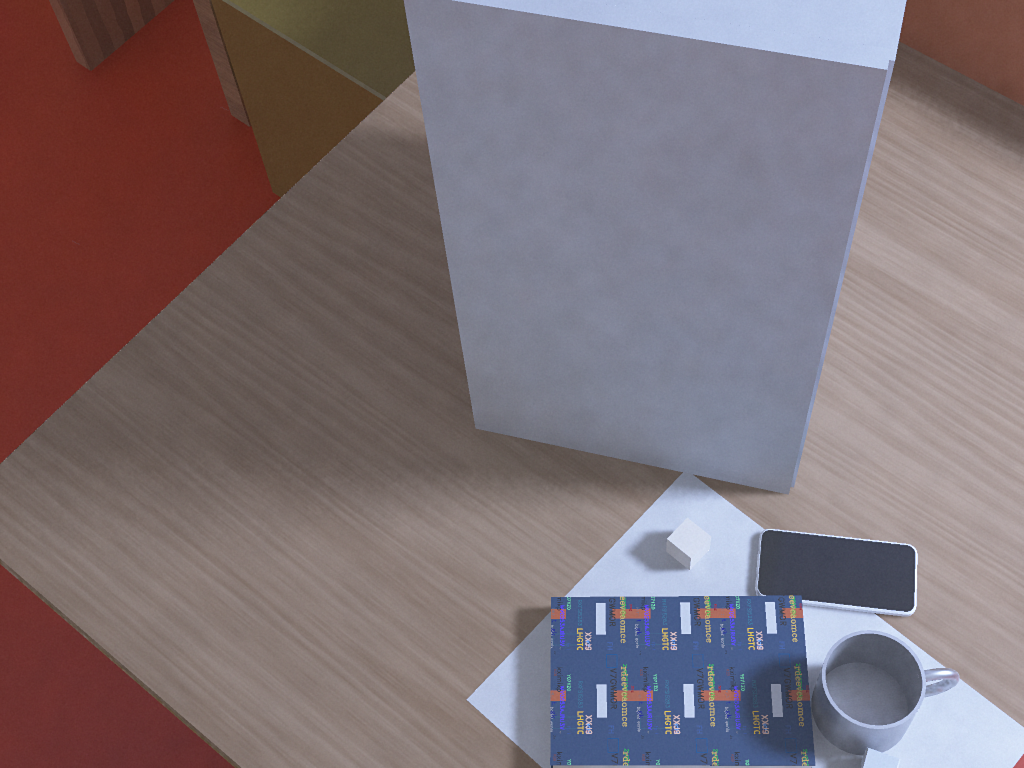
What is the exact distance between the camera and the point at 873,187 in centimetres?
163.4

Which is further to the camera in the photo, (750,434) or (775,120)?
(750,434)

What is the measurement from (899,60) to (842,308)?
0.343m

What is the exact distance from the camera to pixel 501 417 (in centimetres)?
148.1

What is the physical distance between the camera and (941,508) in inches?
56.91

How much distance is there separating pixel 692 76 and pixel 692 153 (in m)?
0.079

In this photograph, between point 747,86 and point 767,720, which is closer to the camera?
point 747,86

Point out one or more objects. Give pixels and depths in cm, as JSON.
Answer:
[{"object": "book", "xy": [679, 683], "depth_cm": 135.0}, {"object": "phone", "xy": [838, 571], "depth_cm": 141.1}]

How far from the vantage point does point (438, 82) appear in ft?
3.483

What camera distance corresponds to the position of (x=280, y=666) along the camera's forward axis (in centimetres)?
140.6

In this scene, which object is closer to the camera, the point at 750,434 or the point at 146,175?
the point at 750,434

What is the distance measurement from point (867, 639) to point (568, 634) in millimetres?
264

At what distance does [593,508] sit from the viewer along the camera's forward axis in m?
1.467

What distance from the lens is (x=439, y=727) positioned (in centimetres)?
136.9

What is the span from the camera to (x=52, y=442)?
153.7 centimetres

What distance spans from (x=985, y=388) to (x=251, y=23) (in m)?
1.228

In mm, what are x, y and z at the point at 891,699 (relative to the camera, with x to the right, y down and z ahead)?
(337, 280, 1353)

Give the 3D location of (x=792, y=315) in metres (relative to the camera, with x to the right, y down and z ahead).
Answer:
(0.220, -0.054, 1.196)
